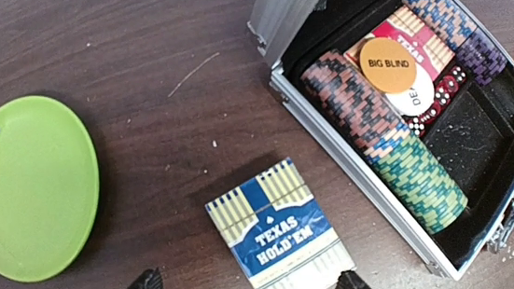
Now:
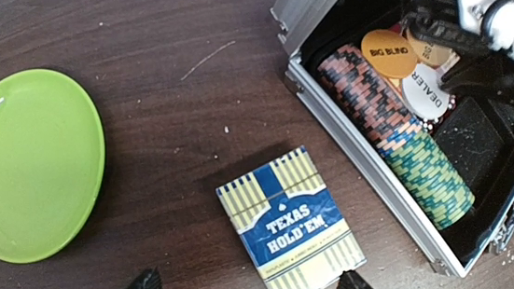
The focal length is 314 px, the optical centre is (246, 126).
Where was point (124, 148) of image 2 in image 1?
[118, 168]
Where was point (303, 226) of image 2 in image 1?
[291, 237]
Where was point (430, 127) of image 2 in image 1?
[422, 127]
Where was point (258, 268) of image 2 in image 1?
[250, 278]
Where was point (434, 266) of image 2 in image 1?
[429, 267]
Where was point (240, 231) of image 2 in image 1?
[230, 245]
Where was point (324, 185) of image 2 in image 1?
[311, 196]
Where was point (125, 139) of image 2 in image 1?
[118, 159]
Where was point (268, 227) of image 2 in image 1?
[257, 239]
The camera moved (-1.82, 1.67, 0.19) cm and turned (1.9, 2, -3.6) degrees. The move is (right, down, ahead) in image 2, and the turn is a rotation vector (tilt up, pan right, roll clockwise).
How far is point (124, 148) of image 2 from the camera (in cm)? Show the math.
Match in image 1: (118, 168)
Lens distortion: too large to triangulate
Depth ≈ 21.9 cm
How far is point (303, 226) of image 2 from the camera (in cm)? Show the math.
Match in image 1: (291, 237)
Lens distortion: too large to triangulate
Depth ≈ 18.9 cm
